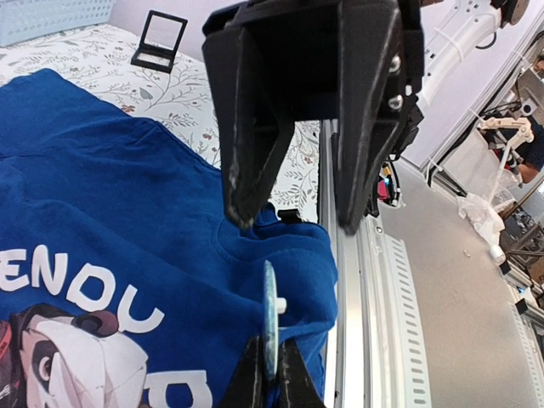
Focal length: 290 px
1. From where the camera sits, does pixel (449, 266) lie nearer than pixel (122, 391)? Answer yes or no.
no
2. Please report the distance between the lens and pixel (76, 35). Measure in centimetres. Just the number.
39
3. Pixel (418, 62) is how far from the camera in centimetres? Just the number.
11
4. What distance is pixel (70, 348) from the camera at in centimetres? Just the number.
11
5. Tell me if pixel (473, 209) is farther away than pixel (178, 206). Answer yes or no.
yes
